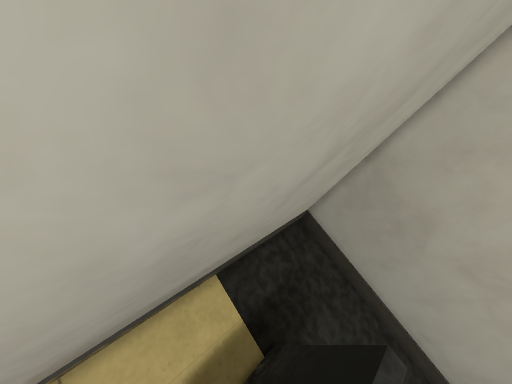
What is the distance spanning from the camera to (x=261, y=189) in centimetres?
37.4

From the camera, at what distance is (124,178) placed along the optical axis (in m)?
0.151

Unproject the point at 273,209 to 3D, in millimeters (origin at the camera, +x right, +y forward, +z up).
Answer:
(50, 599, -50)

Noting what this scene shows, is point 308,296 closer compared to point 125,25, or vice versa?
point 125,25

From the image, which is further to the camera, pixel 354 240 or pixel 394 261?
pixel 354 240

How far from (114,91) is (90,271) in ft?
0.734

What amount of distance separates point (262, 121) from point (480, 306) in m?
1.137

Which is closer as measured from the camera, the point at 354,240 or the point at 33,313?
the point at 33,313

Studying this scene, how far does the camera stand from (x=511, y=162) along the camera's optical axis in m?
0.613

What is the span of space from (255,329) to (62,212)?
37.36 inches

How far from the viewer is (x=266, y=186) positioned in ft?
1.241

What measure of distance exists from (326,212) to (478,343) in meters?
0.770

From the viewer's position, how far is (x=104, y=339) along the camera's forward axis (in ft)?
2.094

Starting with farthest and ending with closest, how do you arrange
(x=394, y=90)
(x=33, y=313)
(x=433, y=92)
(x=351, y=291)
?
(x=351, y=291)
(x=433, y=92)
(x=394, y=90)
(x=33, y=313)

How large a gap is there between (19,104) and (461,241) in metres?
1.105

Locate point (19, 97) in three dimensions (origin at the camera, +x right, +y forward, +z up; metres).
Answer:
(-0.093, 0.082, 0.037)

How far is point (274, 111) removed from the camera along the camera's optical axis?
0.199 meters

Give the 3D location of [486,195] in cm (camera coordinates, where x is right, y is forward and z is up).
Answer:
(74.4, 67.5, -1.1)

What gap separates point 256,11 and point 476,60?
0.844 meters

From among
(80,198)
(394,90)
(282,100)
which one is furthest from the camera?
(394,90)

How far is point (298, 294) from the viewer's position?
104.3cm

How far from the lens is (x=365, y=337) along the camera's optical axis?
41.07 inches

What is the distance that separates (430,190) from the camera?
2.561 feet
